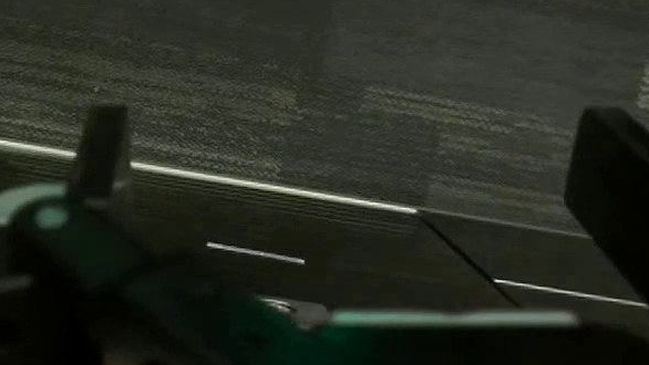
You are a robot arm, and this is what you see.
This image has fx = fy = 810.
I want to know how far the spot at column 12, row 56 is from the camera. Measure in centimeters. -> It's 128.1 cm away.
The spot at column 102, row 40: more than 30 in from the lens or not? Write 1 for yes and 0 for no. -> 1
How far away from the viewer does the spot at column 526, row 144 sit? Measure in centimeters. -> The depth is 140.9 cm.
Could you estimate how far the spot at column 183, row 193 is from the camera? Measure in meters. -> Its depth is about 1.109 m.
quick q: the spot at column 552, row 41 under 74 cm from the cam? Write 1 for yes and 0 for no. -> 0
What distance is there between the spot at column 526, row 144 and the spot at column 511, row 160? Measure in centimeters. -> Straight line: 3.7 cm.
